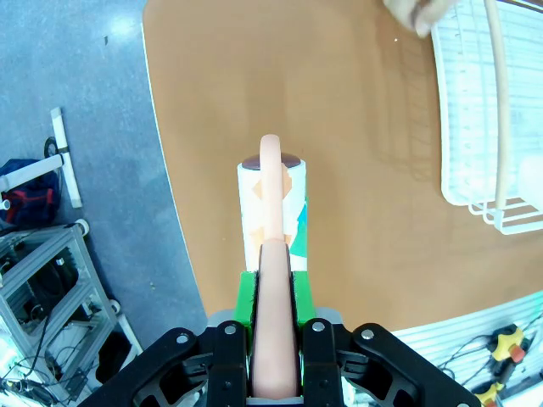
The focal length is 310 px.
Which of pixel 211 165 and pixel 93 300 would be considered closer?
pixel 211 165

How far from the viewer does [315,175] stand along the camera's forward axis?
16.34 inches

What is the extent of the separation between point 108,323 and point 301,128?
1642mm

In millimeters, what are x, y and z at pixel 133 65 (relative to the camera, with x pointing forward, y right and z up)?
(1147, -598, 619)

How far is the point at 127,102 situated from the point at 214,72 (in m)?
1.04

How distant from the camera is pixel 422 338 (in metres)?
0.60

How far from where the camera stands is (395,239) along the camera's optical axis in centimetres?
44.0

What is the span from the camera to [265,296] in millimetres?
119

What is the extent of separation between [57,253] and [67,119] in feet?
2.17

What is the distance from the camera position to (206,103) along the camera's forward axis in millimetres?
388

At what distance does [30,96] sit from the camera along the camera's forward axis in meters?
1.19

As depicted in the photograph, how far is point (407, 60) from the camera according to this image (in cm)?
35.4

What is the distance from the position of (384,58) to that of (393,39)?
0.101 feet

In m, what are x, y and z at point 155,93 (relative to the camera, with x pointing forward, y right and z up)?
(0.385, -0.160, 0.158)

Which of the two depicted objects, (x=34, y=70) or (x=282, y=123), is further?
(x=34, y=70)

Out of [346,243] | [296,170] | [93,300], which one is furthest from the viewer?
[93,300]

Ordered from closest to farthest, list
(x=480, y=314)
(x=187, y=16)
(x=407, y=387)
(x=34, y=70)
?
(x=407, y=387) → (x=187, y=16) → (x=480, y=314) → (x=34, y=70)

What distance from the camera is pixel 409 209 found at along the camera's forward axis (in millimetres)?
424

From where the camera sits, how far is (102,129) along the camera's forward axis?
1245mm

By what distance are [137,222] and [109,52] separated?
815 mm

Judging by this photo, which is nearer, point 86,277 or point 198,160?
point 198,160

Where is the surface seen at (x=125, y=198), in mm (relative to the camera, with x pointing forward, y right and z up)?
(1355, -691, 44)

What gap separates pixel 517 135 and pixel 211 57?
0.48 m
